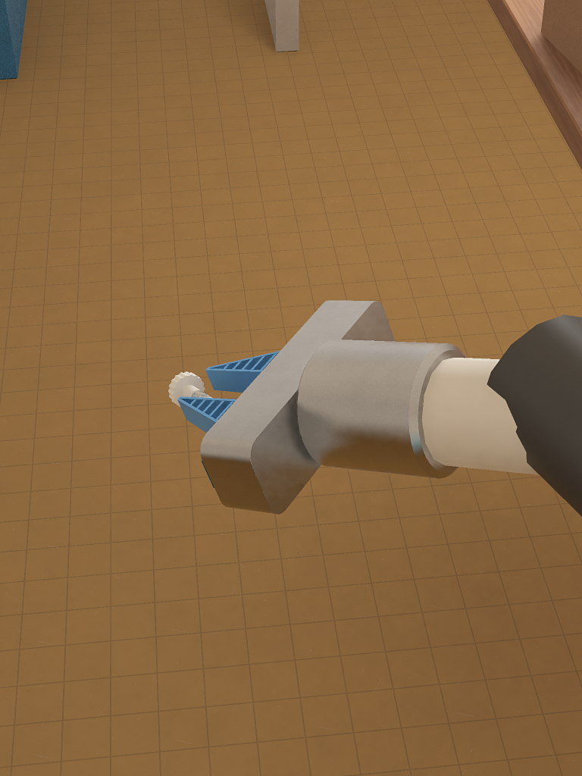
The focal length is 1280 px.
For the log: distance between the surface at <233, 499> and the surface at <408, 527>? Straight line: 110.3 centimetres.
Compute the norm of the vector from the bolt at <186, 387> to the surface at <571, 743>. It comes to 92.1 centimetres.
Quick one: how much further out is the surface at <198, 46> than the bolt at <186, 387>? Looks like 213.9 centimetres.
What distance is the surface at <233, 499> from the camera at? The surface at <233, 499> sits about 61.0 centimetres away.
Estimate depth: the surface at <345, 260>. That's 217.5 centimetres.
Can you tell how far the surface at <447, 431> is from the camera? The depth is 56.8 centimetres.
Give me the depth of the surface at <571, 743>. The depth is 143.1 centimetres.
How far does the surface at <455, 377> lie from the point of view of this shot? Approximately 57.1 centimetres.
